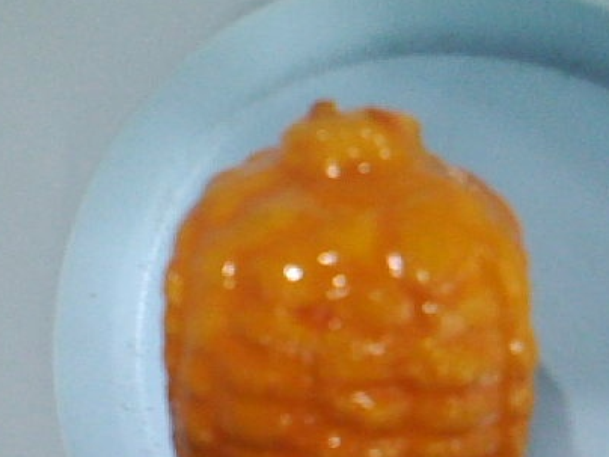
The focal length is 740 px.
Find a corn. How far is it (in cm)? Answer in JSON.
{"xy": [351, 356], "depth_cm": 8.1}
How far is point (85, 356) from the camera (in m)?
0.210
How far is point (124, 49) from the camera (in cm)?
18.9
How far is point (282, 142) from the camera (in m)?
0.093
